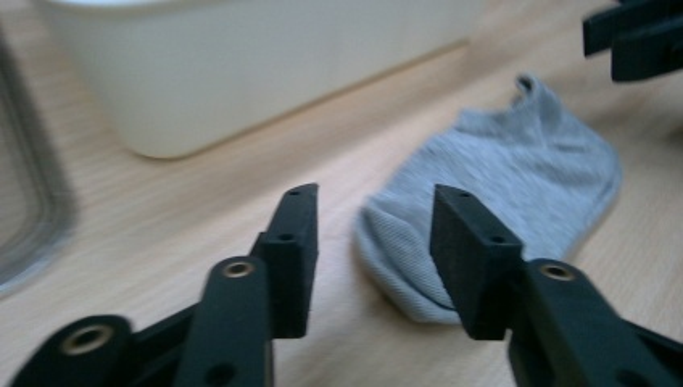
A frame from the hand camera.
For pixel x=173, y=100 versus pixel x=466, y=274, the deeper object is pixel x=173, y=100.
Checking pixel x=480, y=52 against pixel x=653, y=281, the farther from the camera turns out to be pixel x=480, y=52.
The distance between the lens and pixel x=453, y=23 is 25.6 cm.
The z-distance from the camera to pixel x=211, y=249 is 14.4 cm.
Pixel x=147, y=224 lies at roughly 14.8 cm from the camera.
